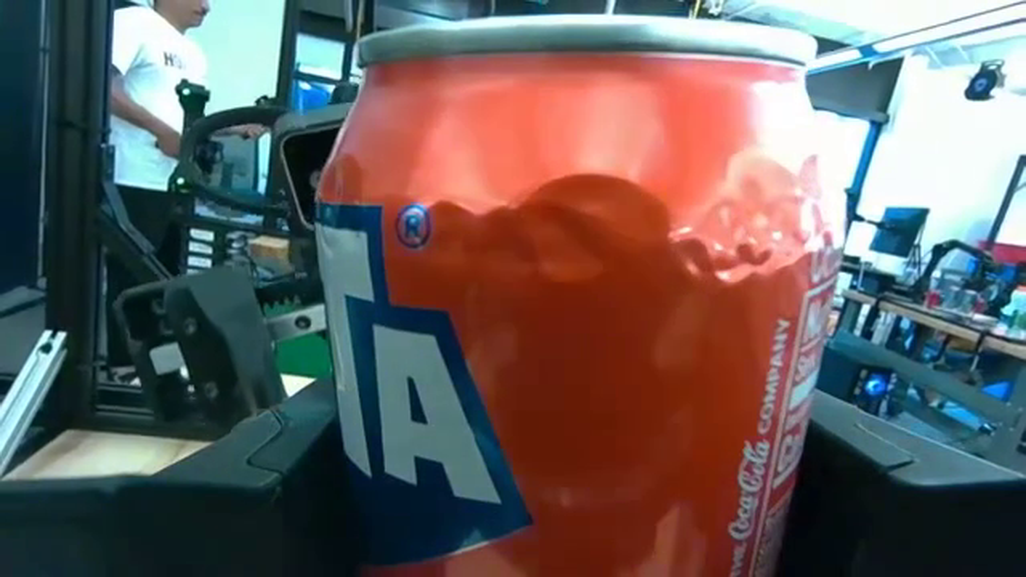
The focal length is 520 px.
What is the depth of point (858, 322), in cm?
362.0
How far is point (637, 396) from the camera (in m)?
0.055
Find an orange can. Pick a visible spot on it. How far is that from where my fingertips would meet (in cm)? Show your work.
Where the fingertips would meet: pixel (559, 372), depth ≈ 10.9 cm
Orange can: pixel (579, 217), depth ≈ 5.2 cm
Forward = object depth - fingertip depth = 5.2 - 10.9 = -5.7 cm
Right of the fingertips ≈ -0.3 cm
Down from the fingertips ≈ -2.5 cm
Total distance = sqrt(forward^2 + right^2 + down^2) = sqrt((-5.7)^2 + (-0.3)^2 + (-2.5)^2) = 6.2 cm
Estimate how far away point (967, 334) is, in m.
2.818
